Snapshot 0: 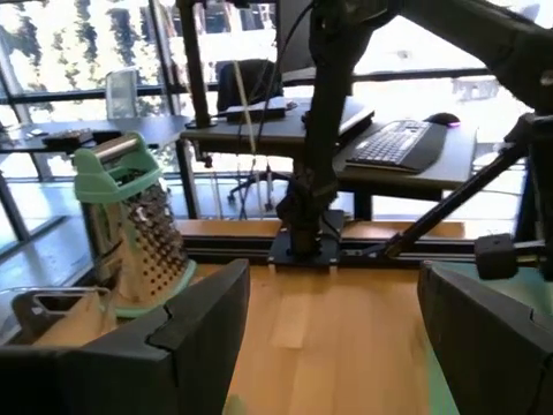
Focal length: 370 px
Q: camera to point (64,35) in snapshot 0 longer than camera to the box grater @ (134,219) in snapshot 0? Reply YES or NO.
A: YES
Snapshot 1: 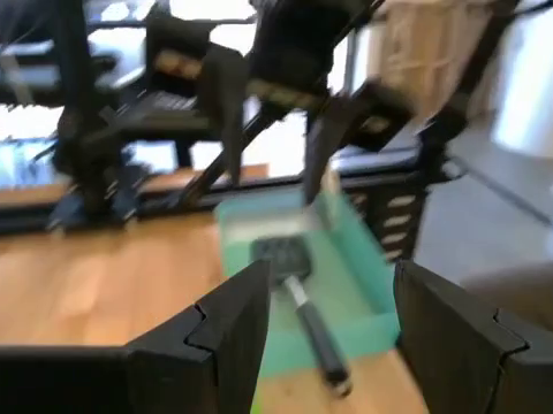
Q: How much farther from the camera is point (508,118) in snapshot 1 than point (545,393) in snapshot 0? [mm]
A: 2910
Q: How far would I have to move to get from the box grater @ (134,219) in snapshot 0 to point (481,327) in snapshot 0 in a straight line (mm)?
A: 522
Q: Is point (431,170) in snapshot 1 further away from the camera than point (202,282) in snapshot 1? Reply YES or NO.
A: YES
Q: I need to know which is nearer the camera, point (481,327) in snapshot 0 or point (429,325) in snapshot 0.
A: point (481,327) in snapshot 0
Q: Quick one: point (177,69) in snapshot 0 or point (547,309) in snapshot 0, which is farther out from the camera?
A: point (177,69) in snapshot 0
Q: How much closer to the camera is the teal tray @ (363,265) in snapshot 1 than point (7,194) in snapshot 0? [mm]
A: 2270
